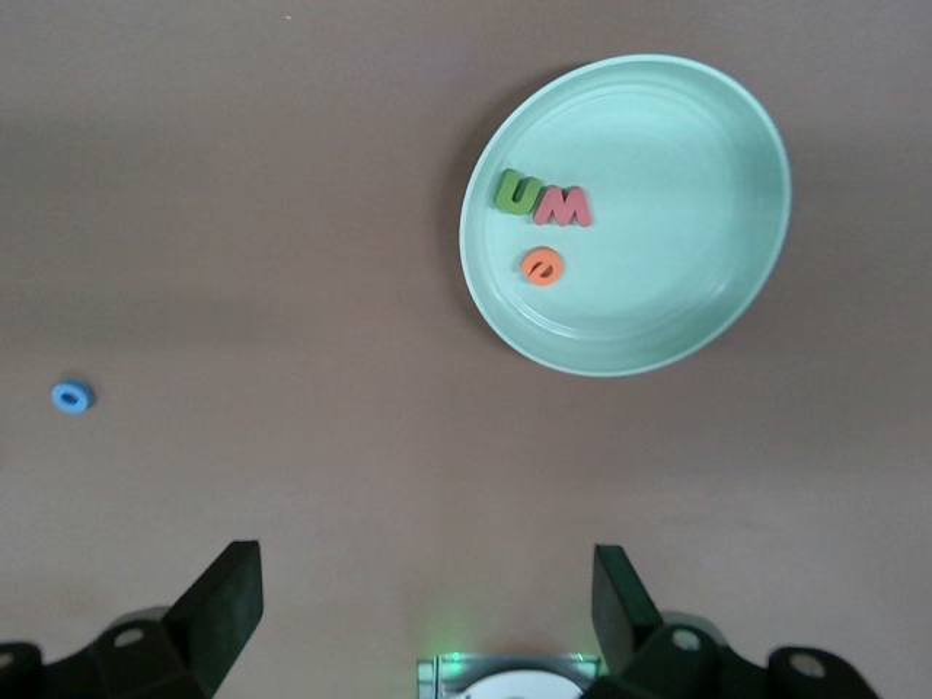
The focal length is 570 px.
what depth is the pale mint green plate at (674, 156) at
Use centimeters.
33.7cm
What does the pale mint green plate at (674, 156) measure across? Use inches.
7.7in
